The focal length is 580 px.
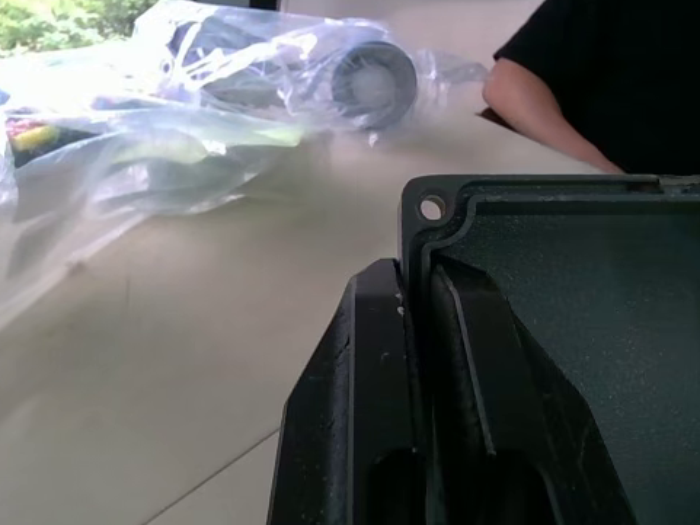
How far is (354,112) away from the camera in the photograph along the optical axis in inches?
17.63

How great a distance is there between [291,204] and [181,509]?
0.214 metres

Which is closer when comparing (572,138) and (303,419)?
(303,419)

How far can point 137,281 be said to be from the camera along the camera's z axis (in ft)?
1.006

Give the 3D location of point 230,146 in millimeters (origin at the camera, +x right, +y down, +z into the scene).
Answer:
(-69, -68, 329)

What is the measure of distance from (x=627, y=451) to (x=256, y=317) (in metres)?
0.219

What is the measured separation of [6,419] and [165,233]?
139 mm

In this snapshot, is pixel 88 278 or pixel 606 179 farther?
pixel 88 278

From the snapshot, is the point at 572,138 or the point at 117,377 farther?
the point at 572,138

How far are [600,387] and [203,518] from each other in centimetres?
16.4

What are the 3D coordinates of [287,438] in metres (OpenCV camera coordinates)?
(-0.007, 0.019, 0.062)

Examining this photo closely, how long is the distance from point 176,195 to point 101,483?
0.519ft

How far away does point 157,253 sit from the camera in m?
0.327

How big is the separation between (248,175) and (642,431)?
11.27 inches

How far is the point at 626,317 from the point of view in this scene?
0.102 meters

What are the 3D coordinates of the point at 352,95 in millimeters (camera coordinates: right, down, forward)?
(2, -132, 445)

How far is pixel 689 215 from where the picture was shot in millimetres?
101

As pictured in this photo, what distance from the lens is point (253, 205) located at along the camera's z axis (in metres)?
0.375

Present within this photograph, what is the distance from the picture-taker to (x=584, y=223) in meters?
0.102

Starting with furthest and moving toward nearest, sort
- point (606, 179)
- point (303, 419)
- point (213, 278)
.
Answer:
point (213, 278) → point (606, 179) → point (303, 419)

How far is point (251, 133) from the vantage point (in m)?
0.342

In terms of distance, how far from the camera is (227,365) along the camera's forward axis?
27.0 cm

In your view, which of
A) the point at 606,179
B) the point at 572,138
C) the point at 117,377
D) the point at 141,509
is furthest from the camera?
the point at 572,138
